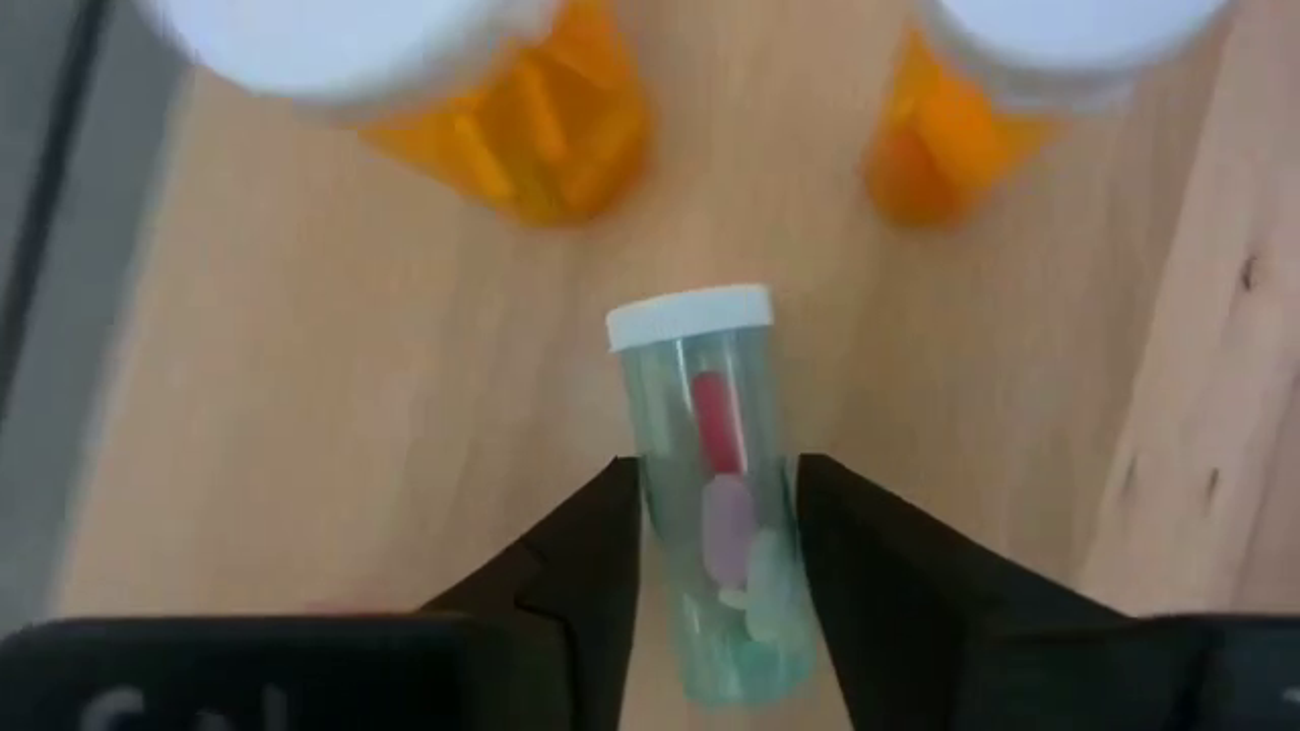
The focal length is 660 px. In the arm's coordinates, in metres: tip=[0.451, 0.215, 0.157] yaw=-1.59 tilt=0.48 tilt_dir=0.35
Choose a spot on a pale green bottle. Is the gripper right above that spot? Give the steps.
Pale green bottle: at (711, 488)
Where the gripper would land: (717, 486)
Offset right in the image ≈ 0.001 m
Offset up in the image ≈ 0.001 m
Image right, in the arm's axes = (cos(yaw), sin(yaw)) = (cos(-1.59), sin(-1.59)) = (-0.019, -1.000)
Image up, in the arm's axes = (-sin(yaw), cos(yaw)) = (1.000, -0.019)
Move = offset right × image right + offset up × image up = 0.001 × (-0.019, -1.000) + 0.001 × (1.000, -0.019) = (0.001, -0.001) m
Target = tip + move = (0.451, 0.215) + (0.001, -0.001) = (0.452, 0.214) m
Length of the move = √(0.001² + (-0.001)²) = 0.001 m
Lined up (within 0.02 m)? 0.001 < 0.02, so yes
